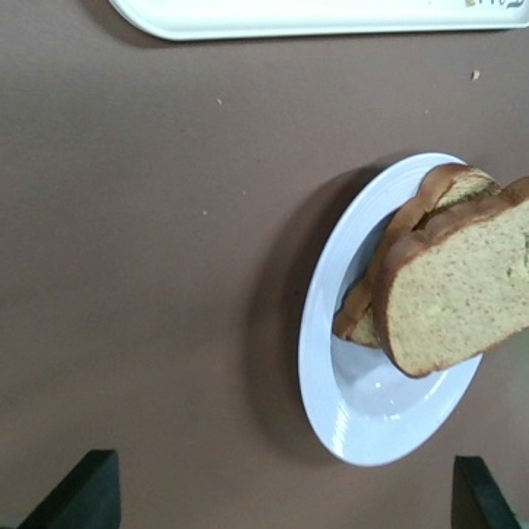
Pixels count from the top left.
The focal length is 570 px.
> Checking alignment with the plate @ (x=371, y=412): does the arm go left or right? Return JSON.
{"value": "right"}
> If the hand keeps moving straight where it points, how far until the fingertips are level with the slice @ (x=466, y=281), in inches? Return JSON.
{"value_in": 7.6}
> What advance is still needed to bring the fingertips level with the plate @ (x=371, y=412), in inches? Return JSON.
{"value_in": 9.0}
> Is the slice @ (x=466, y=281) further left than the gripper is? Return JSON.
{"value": false}
